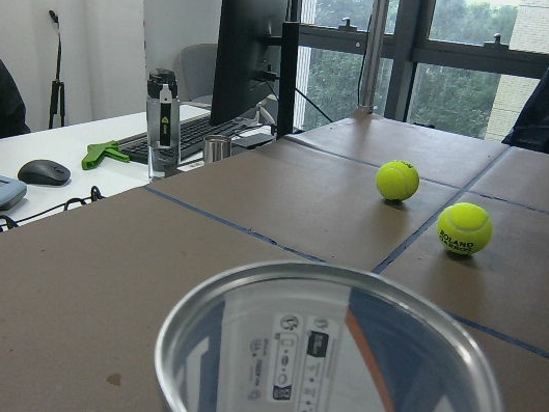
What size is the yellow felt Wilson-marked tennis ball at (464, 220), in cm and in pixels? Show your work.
Physical size ~ 6.7 cm
Opposite edges: (464, 202), (464, 254)
Size in the image = 254 - 202 = 52 px
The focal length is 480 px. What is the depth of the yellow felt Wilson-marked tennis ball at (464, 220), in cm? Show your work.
Depth = focal length * physical size / size in the image = 480 * 6.7 / 52 = 61.8 cm
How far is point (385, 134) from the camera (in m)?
1.172
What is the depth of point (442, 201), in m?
0.802
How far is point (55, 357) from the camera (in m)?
0.415
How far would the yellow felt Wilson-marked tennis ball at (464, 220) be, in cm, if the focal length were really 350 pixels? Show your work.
Depth = focal length * physical size / size in the image = 350 * 6.7 / 52 = 45.1 cm
